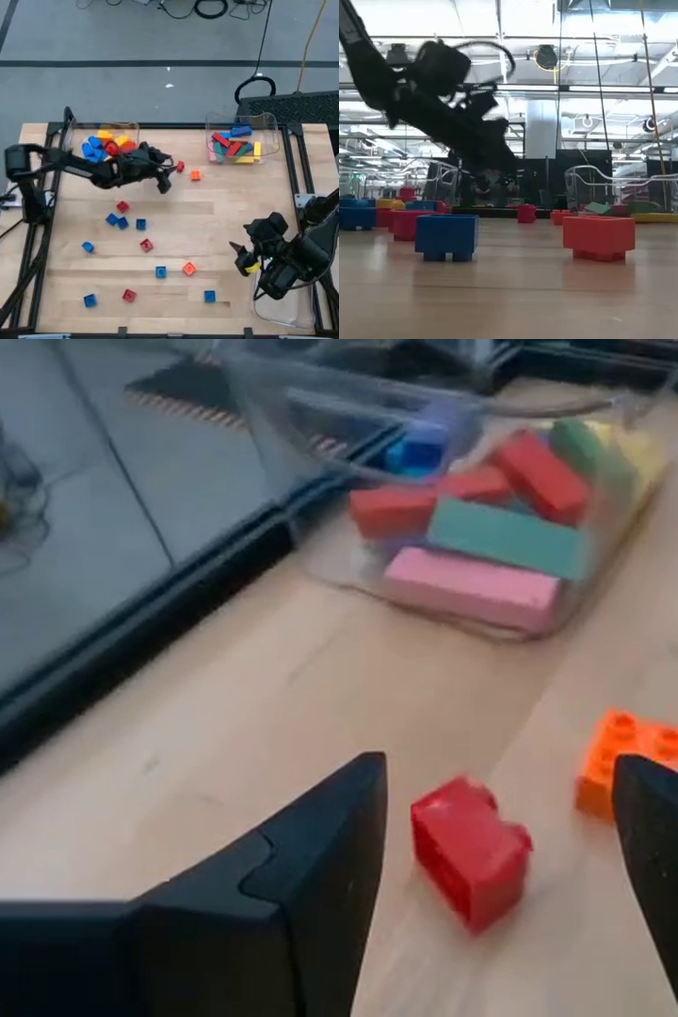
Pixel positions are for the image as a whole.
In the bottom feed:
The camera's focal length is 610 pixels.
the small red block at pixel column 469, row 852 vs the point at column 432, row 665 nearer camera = the small red block at pixel column 469, row 852
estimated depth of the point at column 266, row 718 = 9.9 inches
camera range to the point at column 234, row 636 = 11.5 inches
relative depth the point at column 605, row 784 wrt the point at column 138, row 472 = -92.6 inches
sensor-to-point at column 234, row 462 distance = 98.2 inches
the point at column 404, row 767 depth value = 8.8 inches
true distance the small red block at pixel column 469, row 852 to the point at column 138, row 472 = 104.1 inches
